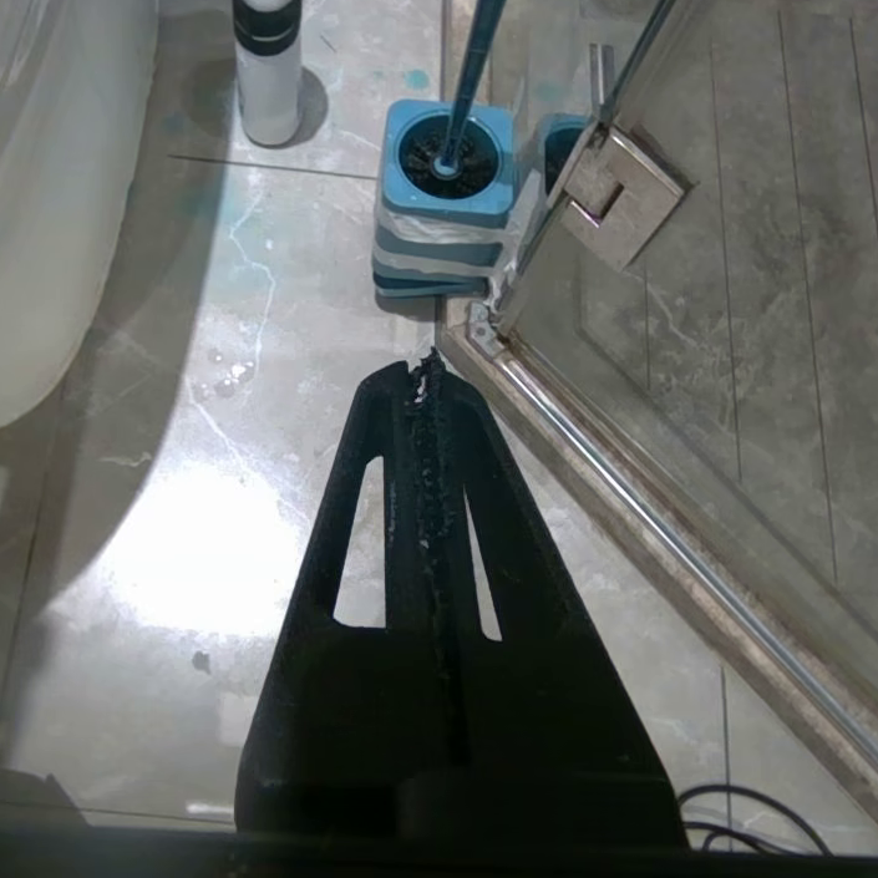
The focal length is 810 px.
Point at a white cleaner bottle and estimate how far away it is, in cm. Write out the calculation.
Pixel: (280, 120)
Edge pixels: (237, 63), (300, 63)
Apparent span = 300 - 237 = 63 px
Physical span ≈ 5.6 cm
Depth = focal length * physical span / apparent span = 810 * 5.6 / 63 = 72.0 cm
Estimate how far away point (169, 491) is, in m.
0.689
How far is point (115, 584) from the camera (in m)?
0.661
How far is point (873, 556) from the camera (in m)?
0.545
